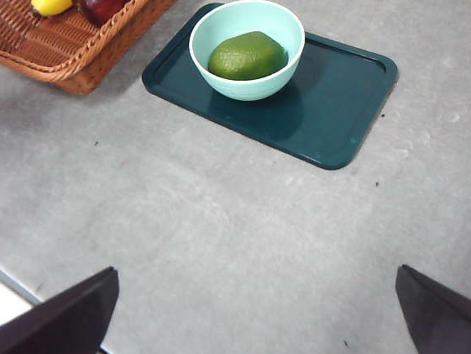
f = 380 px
tool tip to the light teal bowl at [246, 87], in tool frame
In mm, please. Roughly is fine. Answer in a sentence. You'd move 11 mm left, 29 mm up and 282 mm forward.
Hey, is the dark green avocado within 140 mm of your fingertips right now? (Y/N) N.
